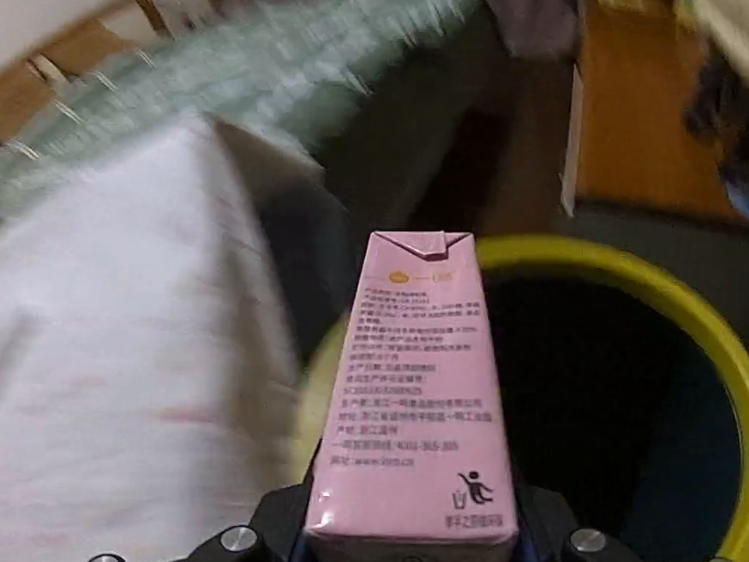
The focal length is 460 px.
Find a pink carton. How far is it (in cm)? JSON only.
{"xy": [410, 526], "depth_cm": 7.9}
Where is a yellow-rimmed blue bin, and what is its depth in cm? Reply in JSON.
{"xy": [634, 397], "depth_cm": 28.5}
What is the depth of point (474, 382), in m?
0.11
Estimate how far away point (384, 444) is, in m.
0.09
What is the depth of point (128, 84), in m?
1.49
